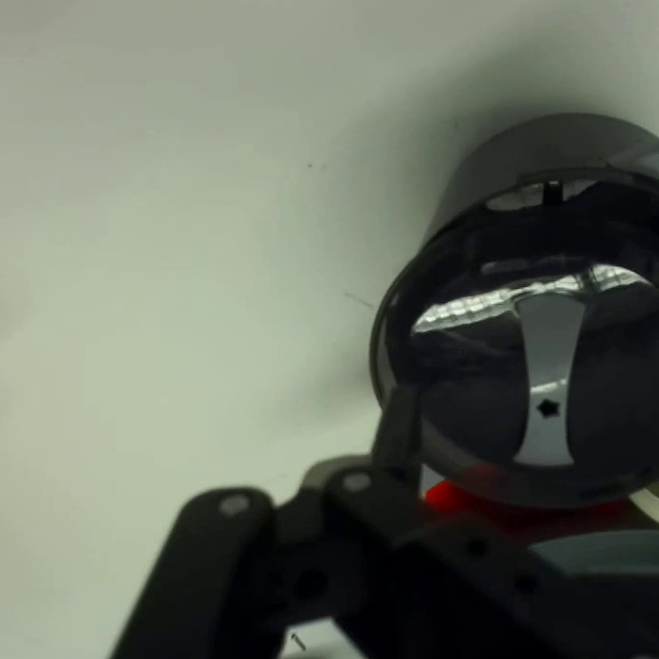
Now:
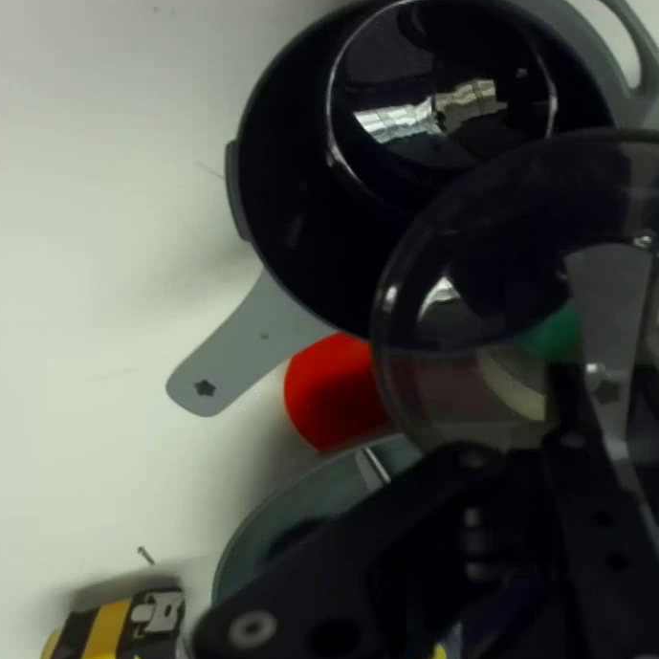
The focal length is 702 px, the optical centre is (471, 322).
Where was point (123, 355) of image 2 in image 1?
[277, 462]
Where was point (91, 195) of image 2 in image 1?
[251, 326]
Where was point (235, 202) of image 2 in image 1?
[395, 357]
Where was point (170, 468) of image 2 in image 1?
hidden
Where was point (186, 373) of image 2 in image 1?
hidden
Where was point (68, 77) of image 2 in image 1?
[234, 229]
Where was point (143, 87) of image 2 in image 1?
[298, 232]
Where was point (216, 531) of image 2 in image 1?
hidden
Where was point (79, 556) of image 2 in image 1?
hidden
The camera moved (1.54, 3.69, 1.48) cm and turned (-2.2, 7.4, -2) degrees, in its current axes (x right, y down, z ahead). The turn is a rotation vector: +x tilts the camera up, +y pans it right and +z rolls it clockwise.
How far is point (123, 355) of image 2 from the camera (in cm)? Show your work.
In image 1: (277, 462)
Lens distortion: small
Without the rotation = (277, 462) rotated by (2.2, -7.4, 2) degrees = (172, 431)
Disparity in y = 431 - 355 = 76 px
Pixels from centre = 431 - 322 = 109 px
Depth = (focal length * move down - pixels from centre * move ahead) / disparity = (702 * 3.69 - 109 * 1.48) / 76 = (2590.38 - 161.32) / 76 = 2429.06 / 76 = 32.0 cm
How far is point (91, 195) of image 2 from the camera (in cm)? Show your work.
In image 1: (251, 326)
Lens distortion: small
Without the rotation = (251, 326) rotated by (2.2, -7.4, 2) degrees = (147, 289)
Disparity in y = 289 - 195 = 94 px
Pixels from centre = 289 - 322 = -33 px
Depth = (focal length * move down - pixels from centre * move ahead) / disparity = (702 * 3.69 - (-33) * 1.48) / 94 = (2590.38 - (-48.84)) / 94 = 2639.22 / 94 = 28.1 cm
